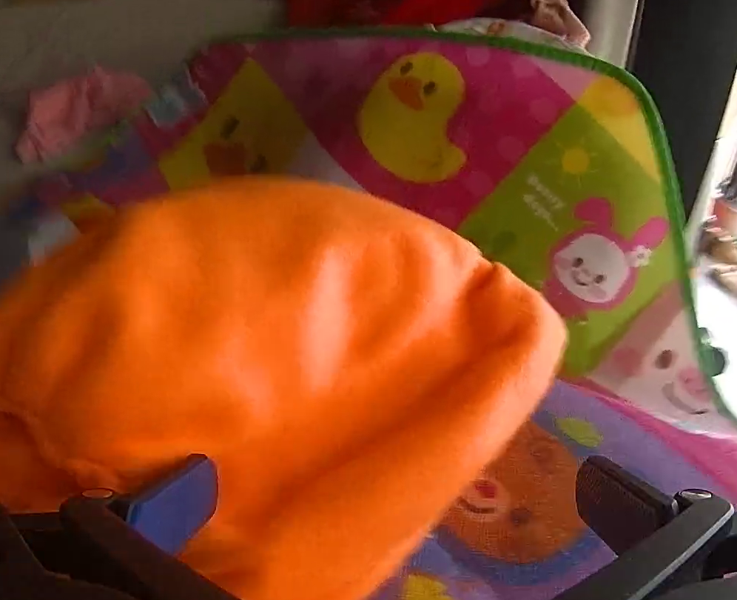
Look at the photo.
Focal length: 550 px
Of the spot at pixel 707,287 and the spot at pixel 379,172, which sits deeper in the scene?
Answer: It would be the spot at pixel 707,287.
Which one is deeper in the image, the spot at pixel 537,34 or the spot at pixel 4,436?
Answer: The spot at pixel 537,34 sits farther back.
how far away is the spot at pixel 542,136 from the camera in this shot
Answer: Approximately 46 cm.
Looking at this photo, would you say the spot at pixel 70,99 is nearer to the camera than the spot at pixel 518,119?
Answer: no
